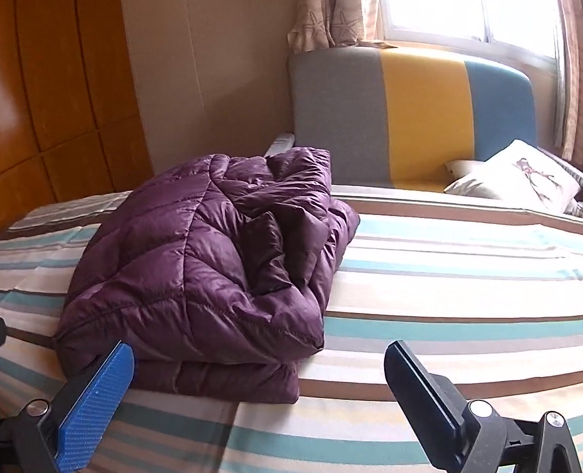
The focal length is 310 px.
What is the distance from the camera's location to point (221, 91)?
1.493 metres

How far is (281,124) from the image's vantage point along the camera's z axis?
5.017 feet

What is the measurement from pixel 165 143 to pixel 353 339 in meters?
1.803

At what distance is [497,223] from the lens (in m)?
0.446

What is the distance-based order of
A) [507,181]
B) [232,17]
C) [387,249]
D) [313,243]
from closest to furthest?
1. [313,243]
2. [387,249]
3. [507,181]
4. [232,17]

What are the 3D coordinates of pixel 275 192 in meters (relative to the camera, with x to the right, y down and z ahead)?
(-0.014, -0.039, 0.270)

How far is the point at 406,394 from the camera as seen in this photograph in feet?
0.278

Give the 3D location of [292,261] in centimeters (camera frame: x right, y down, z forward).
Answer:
(0.1, 1.8, 21.9)

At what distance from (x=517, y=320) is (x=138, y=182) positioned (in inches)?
74.99

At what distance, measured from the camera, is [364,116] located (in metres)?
1.138

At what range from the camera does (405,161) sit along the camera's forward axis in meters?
1.163

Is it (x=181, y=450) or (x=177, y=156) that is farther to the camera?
(x=177, y=156)

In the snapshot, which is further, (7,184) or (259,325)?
(7,184)

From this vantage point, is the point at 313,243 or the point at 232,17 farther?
the point at 232,17

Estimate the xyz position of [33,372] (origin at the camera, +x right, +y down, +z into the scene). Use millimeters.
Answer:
(-280, 145, 222)

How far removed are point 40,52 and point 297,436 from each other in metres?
1.581

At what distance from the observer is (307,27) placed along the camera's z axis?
1133mm

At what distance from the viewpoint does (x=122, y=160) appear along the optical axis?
153.1cm

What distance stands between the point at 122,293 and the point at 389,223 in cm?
36.5

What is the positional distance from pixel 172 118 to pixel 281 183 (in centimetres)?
163.7

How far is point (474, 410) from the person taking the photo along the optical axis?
0.204 ft

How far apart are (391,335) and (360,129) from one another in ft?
3.466

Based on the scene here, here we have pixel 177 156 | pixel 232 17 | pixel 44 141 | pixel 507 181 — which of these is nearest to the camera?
pixel 507 181
